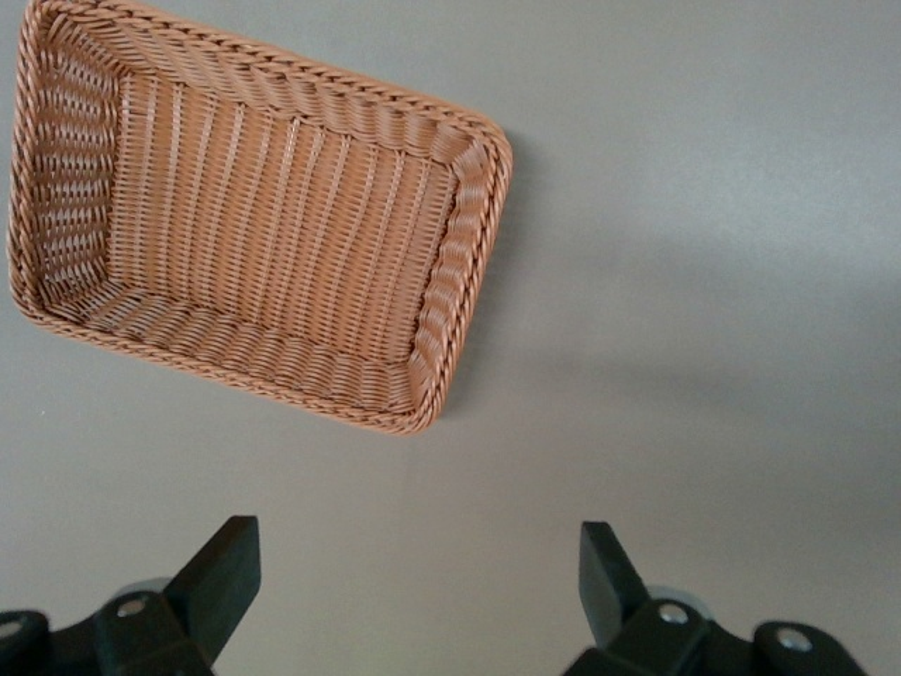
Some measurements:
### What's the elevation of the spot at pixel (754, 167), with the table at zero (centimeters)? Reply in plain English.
It's 0.0 centimeters up.

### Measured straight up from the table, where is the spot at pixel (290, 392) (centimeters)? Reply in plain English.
It's 5.5 centimeters up.

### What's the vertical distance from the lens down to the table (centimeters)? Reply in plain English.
The camera is at 45.6 centimeters.

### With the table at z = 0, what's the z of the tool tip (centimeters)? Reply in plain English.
The drop is 31.5 centimeters.

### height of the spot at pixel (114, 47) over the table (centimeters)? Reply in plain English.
It's 2.5 centimeters up.

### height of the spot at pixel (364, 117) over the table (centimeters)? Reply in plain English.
Its height is 2.8 centimeters.

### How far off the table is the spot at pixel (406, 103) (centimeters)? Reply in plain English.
Its height is 5.6 centimeters.

